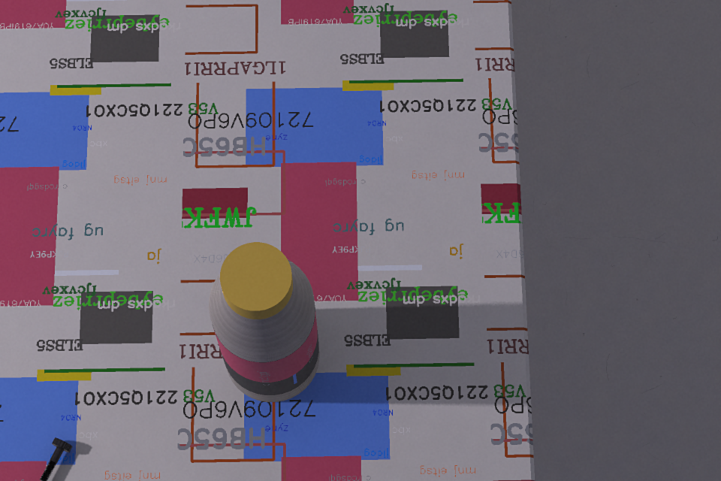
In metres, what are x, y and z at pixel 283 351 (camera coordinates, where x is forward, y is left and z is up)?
(0.729, 0.034, -0.048)

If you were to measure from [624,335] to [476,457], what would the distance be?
2.282ft

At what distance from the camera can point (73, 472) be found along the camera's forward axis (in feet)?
2.634

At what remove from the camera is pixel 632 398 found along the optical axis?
1459mm

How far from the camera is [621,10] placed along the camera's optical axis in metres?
1.577

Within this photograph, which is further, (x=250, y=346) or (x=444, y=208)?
(x=444, y=208)

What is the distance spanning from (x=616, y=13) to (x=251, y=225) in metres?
0.818

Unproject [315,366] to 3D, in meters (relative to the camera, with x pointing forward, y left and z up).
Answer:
(0.805, 0.022, -0.061)

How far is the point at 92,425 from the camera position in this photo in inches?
31.88

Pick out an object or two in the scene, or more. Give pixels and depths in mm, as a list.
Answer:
- bolt (55, 457): 798 mm

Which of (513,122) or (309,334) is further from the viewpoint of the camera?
(513,122)

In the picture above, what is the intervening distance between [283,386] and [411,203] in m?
0.122

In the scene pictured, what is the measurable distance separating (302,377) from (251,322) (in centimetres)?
9.0

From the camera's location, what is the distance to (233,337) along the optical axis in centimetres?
72.2

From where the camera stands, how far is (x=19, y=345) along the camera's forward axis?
823 millimetres

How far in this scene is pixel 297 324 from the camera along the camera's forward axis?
2.369 ft

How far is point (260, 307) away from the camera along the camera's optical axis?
69.1cm

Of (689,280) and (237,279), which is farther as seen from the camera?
(689,280)
